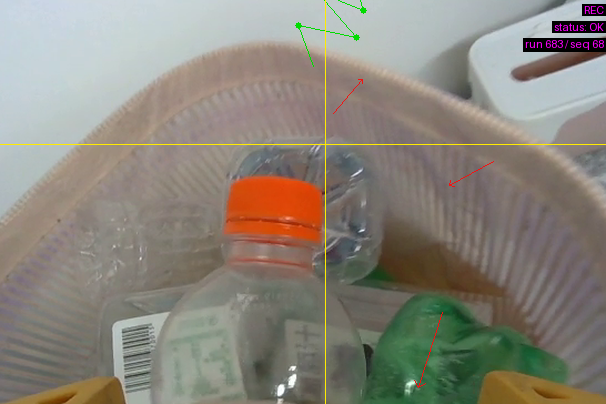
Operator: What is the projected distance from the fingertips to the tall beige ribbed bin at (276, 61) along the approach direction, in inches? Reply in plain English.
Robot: The fingertips would draw even with the tall beige ribbed bin at (276, 61) after a forward move of 6.6 inches.
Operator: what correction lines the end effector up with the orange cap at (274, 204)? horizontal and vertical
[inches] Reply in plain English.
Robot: To center the orange cap at (274, 204) on the tool axis, the gripper moves 0.3 inches to the left and 1.1 inches up.
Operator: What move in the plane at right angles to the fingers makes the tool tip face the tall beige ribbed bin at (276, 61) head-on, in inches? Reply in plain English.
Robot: Centering the claw on the tall beige ribbed bin at (276, 61) means moving it 0.5 inches to the left and 2.2 inches up.
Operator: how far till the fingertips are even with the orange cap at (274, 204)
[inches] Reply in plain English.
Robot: Only counting the approach direction, the orange cap at (274, 204) is forward of the fingertip plane by 1.6 inches.
